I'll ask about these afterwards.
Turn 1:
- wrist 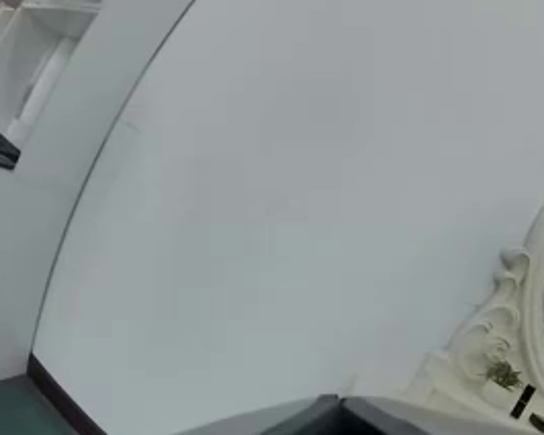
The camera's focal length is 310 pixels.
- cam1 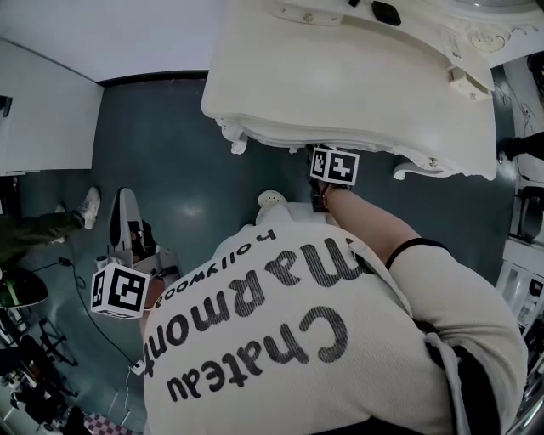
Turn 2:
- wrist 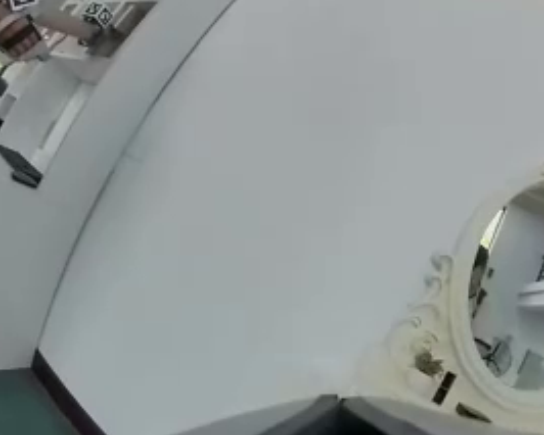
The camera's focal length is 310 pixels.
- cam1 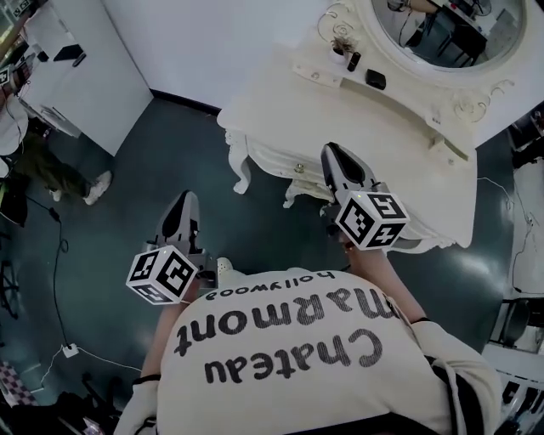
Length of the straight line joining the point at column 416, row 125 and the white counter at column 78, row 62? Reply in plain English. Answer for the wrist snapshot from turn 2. A string stretched from the point at column 416, row 125 to the white counter at column 78, row 62 would measure 135.8 centimetres.
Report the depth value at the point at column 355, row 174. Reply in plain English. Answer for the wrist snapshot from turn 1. The distance between the lens and the point at column 355, row 174 is 71.7 centimetres.
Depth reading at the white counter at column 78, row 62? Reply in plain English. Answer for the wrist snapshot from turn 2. Looking through the camera, the white counter at column 78, row 62 is about 120.3 centimetres away.
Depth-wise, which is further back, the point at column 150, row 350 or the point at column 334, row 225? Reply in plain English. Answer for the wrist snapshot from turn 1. Given the point at column 150, row 350 and the point at column 334, row 225, the farther one from the lens is the point at column 150, row 350.
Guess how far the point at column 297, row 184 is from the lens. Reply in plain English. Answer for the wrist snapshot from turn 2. The point at column 297, row 184 has a depth from the camera of 91.3 centimetres.
